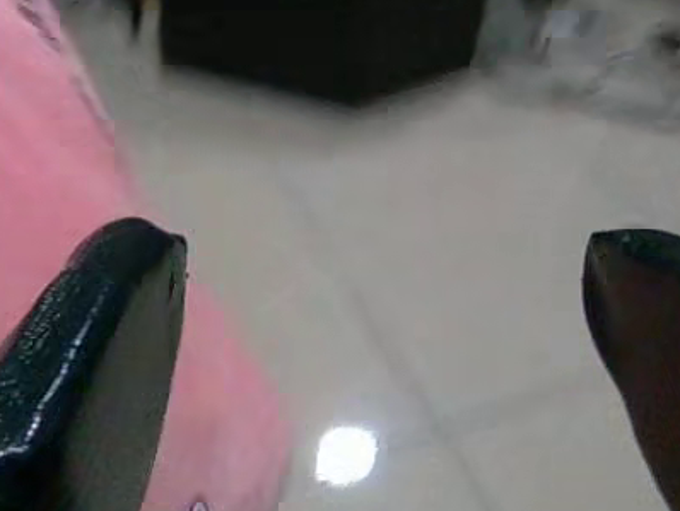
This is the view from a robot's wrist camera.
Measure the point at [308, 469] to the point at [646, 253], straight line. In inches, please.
25.3 in

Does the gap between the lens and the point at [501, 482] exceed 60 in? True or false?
false

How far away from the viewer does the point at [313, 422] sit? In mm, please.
731 mm

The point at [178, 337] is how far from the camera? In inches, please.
4.0 in

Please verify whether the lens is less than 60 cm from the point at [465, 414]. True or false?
false

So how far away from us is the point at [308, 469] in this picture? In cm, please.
69.1 cm

